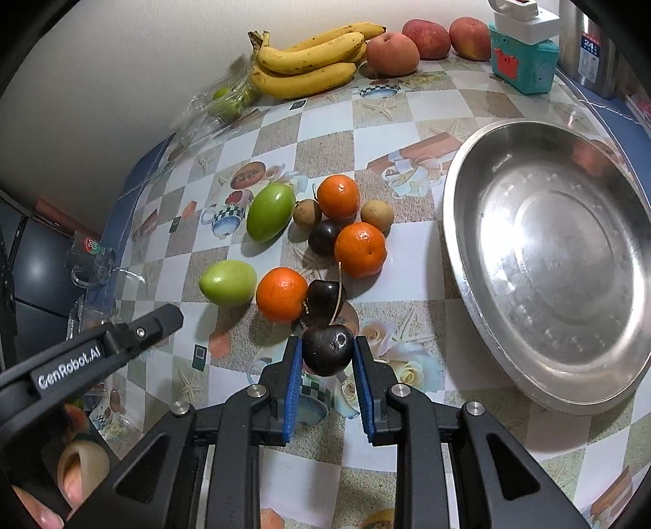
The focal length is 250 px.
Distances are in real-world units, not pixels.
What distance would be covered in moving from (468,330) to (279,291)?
129mm

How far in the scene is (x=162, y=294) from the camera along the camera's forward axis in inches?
10.69

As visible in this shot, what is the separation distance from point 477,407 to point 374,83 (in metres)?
0.353

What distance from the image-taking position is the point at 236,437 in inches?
2.11

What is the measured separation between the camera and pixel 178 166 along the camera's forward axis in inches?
14.24

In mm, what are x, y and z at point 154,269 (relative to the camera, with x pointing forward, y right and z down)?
(297, -241, -15)

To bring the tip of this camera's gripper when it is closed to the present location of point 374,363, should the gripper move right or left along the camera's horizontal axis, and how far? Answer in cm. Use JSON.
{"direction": "right", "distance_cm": 1.9}

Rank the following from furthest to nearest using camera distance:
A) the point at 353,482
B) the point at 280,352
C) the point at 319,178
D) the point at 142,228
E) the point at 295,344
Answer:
the point at 142,228 → the point at 319,178 → the point at 280,352 → the point at 353,482 → the point at 295,344

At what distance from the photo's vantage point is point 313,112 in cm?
26.2

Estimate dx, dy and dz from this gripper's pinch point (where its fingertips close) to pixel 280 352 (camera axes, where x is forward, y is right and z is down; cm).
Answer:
(5.9, -3.5, 2.0)

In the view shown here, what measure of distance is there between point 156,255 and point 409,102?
0.389 meters

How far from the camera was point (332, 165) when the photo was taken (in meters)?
0.226

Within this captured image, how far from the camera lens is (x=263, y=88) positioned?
289mm

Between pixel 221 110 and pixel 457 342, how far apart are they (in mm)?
448

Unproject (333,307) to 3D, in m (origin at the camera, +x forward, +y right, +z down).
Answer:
(0.170, 0.006, 0.019)

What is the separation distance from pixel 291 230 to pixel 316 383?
5.14 inches

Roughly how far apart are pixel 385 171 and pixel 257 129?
21.3 centimetres

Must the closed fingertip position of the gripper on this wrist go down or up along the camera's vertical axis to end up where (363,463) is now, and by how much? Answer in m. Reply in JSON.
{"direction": "down", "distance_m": 0.091}

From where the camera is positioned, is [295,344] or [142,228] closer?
[295,344]

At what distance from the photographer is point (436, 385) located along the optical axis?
5.50 inches

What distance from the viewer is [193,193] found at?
312mm

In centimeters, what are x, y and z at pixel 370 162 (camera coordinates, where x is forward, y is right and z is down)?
(21.0, 4.2, -10.9)

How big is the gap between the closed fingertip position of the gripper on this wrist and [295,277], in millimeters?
59

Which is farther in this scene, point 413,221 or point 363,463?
point 413,221

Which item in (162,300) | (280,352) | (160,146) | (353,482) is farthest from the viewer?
(160,146)

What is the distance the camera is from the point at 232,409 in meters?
0.066

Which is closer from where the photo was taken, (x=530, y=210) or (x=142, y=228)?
(x=530, y=210)
